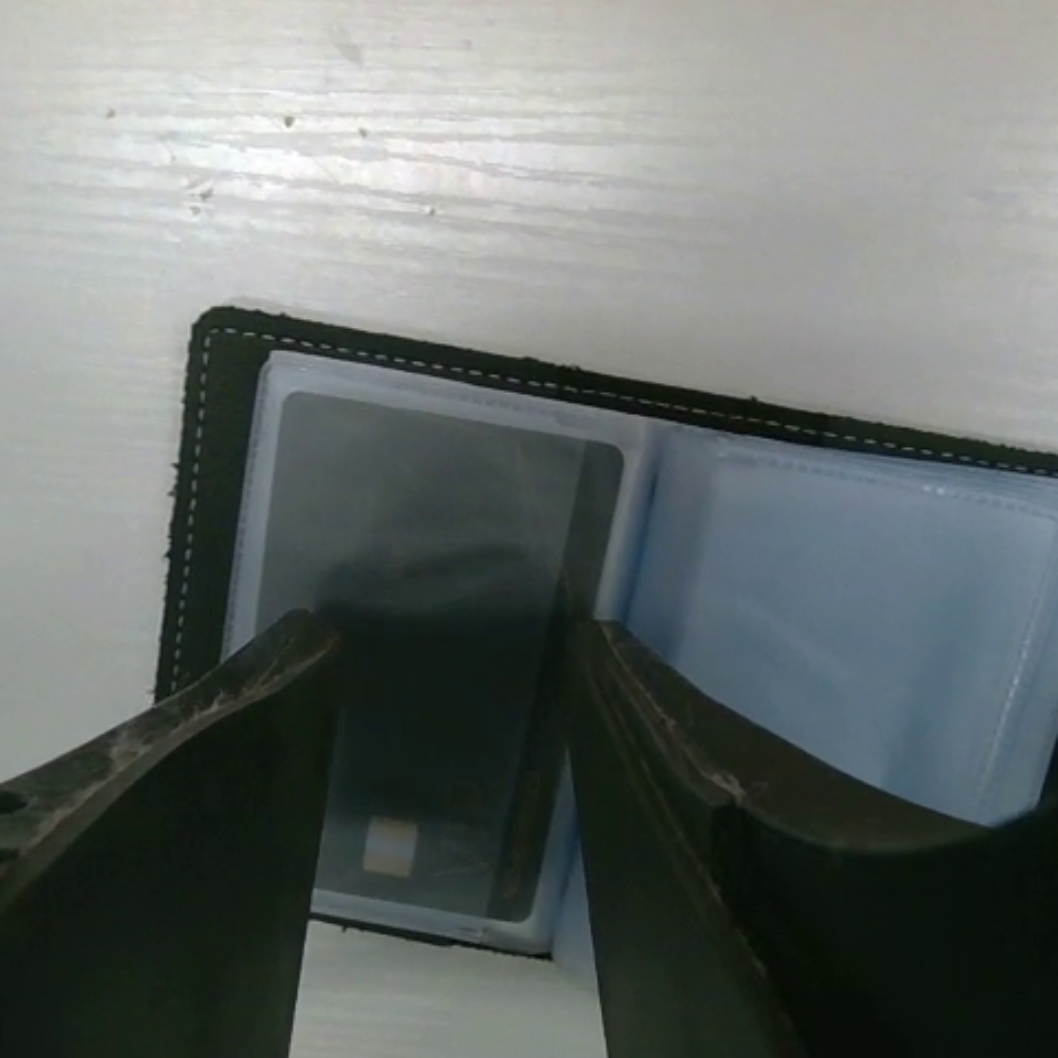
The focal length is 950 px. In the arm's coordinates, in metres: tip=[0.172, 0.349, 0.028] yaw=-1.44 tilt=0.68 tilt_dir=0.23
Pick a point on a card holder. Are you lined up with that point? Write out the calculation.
Card holder: pixel (889, 578)
Spot straight below the gripper: (453, 624)
Offset right in the image ≈ 0.071 m
Offset up in the image ≈ 0.010 m
Image right, in the arm's axes = (cos(yaw), sin(yaw)) = (cos(-1.44), sin(-1.44)) = (0.130, -0.991)
Image up, in the arm's axes = (-sin(yaw), cos(yaw)) = (0.991, 0.130)
Move = offset right × image right + offset up × image up = 0.071 × (0.130, -0.991) + 0.010 × (0.991, 0.130) = (0.019, -0.069) m
Target = tip + move = (0.172, 0.349) + (0.019, -0.069) = (0.191, 0.280) m
Length of the move = √(0.019² + (-0.069)²) = 0.072 m
Lined up (within 0.02 m)? 0.072 ≥ 0.02, so no
